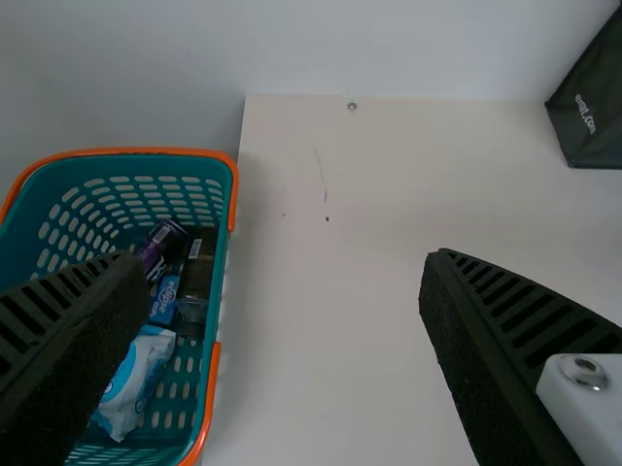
Does the purple can seen at (159, 244) or the blue-and-white packet seen at (135, 379) sit farther from the camera?
the purple can
Is the surface at (43, 451) or the surface at (521, 70) the nearer one?
the surface at (43, 451)
I need to know which is nearer the camera, the surface at (215, 447) or the surface at (544, 77).
the surface at (215, 447)
